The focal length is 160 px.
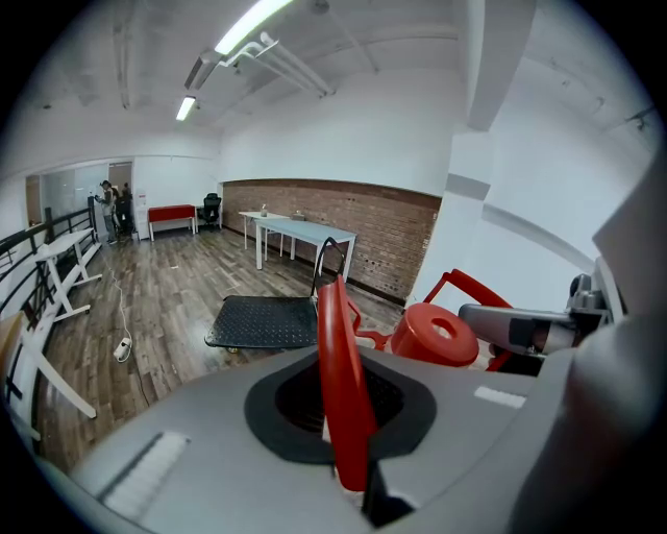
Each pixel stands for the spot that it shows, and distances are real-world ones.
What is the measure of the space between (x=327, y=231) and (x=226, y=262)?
1716 millimetres

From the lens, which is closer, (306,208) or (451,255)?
(451,255)

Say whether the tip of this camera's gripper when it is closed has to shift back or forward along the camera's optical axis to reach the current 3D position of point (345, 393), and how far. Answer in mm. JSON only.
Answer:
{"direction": "back", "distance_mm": 44}

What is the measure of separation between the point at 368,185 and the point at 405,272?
1187mm

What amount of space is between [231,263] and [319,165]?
1982 millimetres

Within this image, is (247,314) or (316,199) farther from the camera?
(316,199)

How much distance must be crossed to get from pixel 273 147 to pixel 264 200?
3.471 feet

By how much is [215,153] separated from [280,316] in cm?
518.4

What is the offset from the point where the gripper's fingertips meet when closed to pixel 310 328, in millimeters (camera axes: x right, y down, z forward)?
(-187, 415, 1042)

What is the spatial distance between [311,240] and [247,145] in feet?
10.406

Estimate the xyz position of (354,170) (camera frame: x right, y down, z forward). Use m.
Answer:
(0.262, -1.181, 1.718)

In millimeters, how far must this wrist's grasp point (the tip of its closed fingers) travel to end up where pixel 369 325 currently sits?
1550

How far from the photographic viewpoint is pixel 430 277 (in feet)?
4.857

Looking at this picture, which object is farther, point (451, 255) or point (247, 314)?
point (451, 255)

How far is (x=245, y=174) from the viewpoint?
2894 millimetres

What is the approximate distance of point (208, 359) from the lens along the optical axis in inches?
32.91

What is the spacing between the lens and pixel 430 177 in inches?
51.92

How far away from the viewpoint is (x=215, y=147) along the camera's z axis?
319.5 centimetres

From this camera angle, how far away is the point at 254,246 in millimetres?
3083

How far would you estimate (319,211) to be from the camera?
2.278 m

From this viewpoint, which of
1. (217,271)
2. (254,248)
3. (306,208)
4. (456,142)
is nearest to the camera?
(456,142)

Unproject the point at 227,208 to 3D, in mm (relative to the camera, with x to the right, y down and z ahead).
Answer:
(-3084, -1734, 3906)

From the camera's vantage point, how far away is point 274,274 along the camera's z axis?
216.0 cm

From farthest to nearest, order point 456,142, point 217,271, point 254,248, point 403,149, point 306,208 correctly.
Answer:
point 254,248 > point 306,208 > point 217,271 > point 403,149 > point 456,142

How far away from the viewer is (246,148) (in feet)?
8.864

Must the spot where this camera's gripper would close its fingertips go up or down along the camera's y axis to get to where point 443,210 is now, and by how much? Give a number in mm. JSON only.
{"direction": "up", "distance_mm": 605}

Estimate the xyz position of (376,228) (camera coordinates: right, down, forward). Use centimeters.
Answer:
(54.5, -48.2, 189.1)
